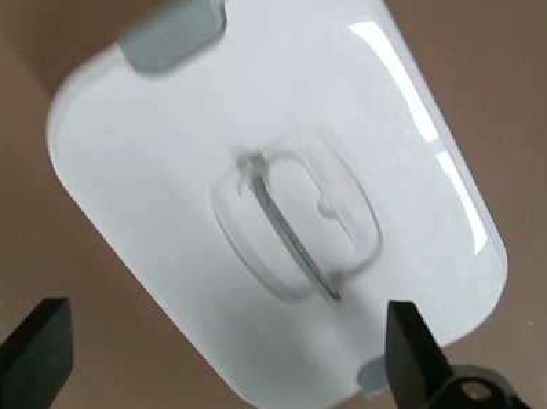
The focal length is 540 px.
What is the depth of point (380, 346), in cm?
41.4
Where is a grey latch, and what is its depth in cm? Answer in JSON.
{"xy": [189, 22], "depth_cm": 31.5}
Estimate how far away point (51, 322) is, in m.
0.14
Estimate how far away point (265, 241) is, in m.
0.38
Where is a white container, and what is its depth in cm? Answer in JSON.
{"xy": [274, 81], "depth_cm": 33.9}
